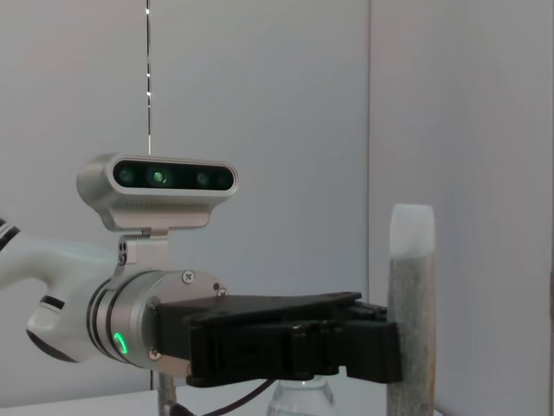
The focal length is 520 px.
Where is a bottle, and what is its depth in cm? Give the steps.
Position in the image: (310, 398)
Edges: (273, 396), (332, 396)
Size in pixels = 332 - 273 = 59 px
Actual size ~ 4.5 cm
Depth = focal length * actual size / size in pixels = 520 * 4.5 / 59 = 39.7 cm
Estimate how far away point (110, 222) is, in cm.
30.6
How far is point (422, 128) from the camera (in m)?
0.77
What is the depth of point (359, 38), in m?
0.91
